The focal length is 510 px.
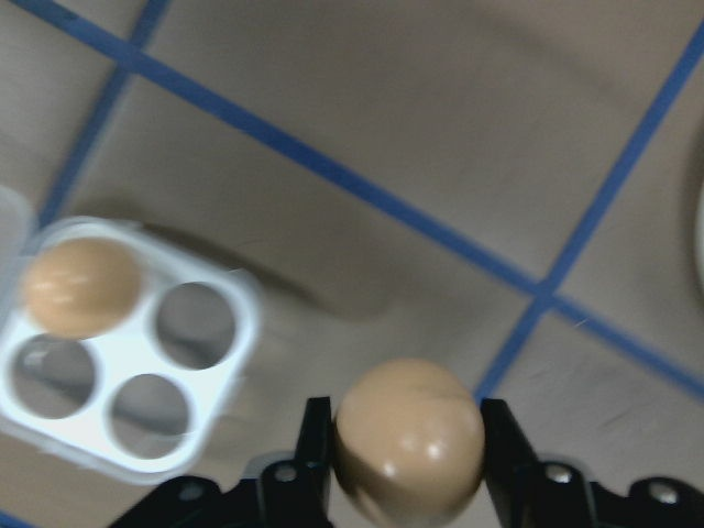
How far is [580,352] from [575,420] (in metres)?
0.039

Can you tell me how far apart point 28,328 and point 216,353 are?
0.089 meters

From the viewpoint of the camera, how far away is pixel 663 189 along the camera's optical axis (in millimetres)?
259

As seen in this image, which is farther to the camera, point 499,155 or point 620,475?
point 620,475

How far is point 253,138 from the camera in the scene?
246 millimetres

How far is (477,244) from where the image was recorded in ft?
0.850

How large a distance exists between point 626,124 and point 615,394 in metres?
0.141

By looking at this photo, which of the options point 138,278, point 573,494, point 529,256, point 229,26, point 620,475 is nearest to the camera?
point 573,494

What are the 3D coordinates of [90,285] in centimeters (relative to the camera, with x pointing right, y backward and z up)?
(-10.5, -20.1, -0.8)

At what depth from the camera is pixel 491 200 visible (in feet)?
0.839

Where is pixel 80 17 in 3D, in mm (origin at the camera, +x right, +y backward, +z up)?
(-128, -235, 115)

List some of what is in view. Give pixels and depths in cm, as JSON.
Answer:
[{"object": "tray", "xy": [121, 439], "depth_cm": 24.8}]

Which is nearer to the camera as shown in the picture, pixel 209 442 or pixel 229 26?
pixel 229 26

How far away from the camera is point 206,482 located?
0.108 m

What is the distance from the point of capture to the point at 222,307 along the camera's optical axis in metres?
0.241

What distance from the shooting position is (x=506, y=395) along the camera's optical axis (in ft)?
0.892

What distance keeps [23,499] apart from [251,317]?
16.4cm

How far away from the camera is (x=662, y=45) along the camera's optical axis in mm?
248
